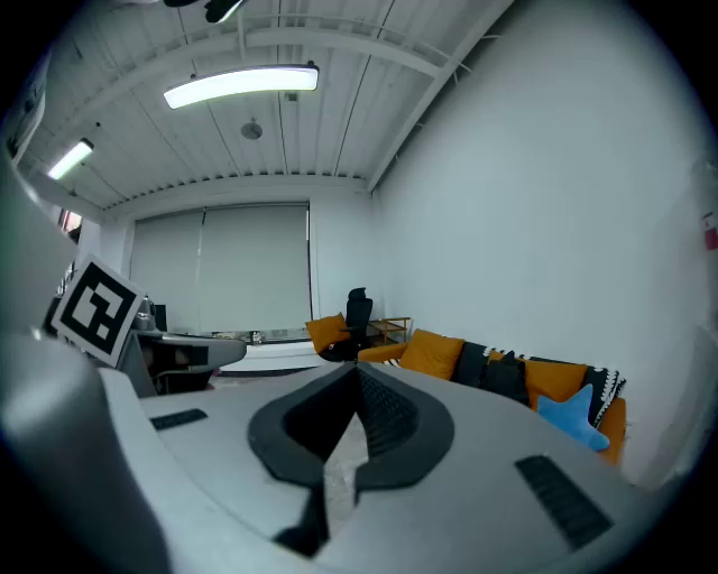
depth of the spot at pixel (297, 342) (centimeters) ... 231
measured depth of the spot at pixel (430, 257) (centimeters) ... 147
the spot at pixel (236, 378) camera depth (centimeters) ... 176
